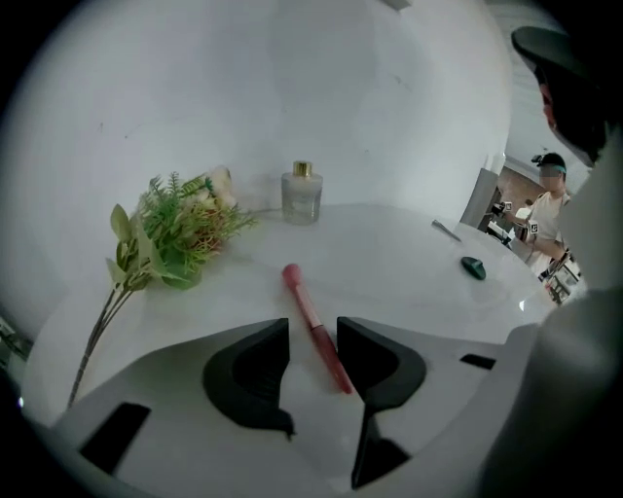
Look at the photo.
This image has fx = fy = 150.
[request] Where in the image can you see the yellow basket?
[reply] No yellow basket in this image
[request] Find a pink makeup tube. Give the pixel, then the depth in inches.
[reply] (316, 332), 4 inches
